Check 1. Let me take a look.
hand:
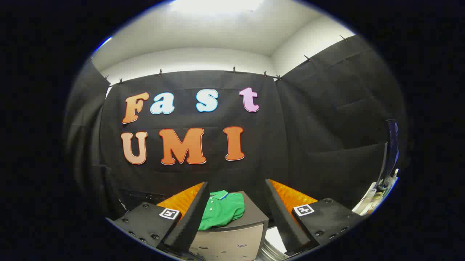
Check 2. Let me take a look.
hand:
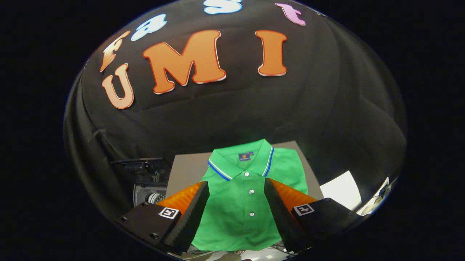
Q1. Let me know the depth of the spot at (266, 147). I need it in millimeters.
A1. 323

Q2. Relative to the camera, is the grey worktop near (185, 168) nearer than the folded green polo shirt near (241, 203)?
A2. No.

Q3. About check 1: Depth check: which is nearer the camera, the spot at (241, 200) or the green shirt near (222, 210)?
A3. green shirt near (222, 210)

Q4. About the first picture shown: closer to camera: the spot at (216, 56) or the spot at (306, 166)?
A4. spot at (306, 166)

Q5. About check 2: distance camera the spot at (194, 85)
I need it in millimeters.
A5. 537

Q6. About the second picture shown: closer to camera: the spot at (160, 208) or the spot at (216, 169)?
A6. spot at (160, 208)

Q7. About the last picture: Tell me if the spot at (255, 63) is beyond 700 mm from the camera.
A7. No.

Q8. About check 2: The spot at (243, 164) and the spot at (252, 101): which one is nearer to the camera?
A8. spot at (243, 164)

